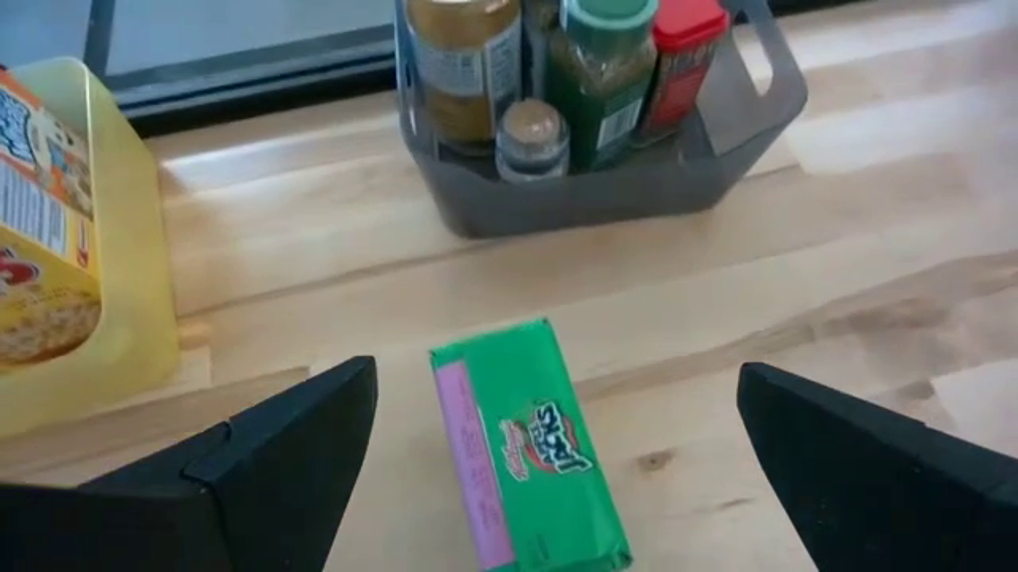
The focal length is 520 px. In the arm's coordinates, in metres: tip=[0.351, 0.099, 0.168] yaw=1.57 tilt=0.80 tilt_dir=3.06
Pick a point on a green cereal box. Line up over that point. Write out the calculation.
Green cereal box: pixel (546, 525)
Going straight down, the gripper lands at: (539, 418)
Gap right in the image ≈ 0.001 m
Gap up in the image ≈ -0.027 m
Image right, in the arm's axes = (cos(yaw), sin(yaw)) = (cos(1.57), sin(1.57)) = (0.001, 1.000)
Image up, in the arm's axes = (-sin(yaw), cos(yaw)) = (-1.000, 0.001)
Move = gap right × image right + gap up × image up = 0.001 × (0.001, 1.000) + (-0.027) × (-1.000, 0.001) = (0.027, 0.001) m
New position = tip + move = (0.351, 0.099) + (0.027, 0.001) = (0.378, 0.100) m
Length of the move = √(0.027² + 0.001²) = 0.027 m
Lined up before moving (within 0.02 m)? 0.027 ≥ 0.02, so no
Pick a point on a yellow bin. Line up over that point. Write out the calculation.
Yellow bin: pixel (121, 364)
Going straight down, the gripper lands at: (539, 418)
Gap right in the image ≈ -0.192 m
Gap up in the image ≈ 0.047 m
Image right, in the arm's axes = (cos(yaw), sin(yaw)) = (cos(1.57), sin(1.57)) = (0.001, 1.000)
Image up, in the arm's axes = (-sin(yaw), cos(yaw)) = (-1.000, 0.001)
Move = gap right × image right + gap up × image up = -0.192 × (0.001, 1.000) + 0.047 × (-1.000, 0.001) = (-0.047, -0.192) m
New position = tip + move = (0.351, 0.099) + (-0.047, -0.192) = (0.304, -0.093) m
Length of the move = √((-0.047)² + (-0.192)²) = 0.198 m
Lined up before moving (within 0.02 m)? 0.198 ≥ 0.02, so no
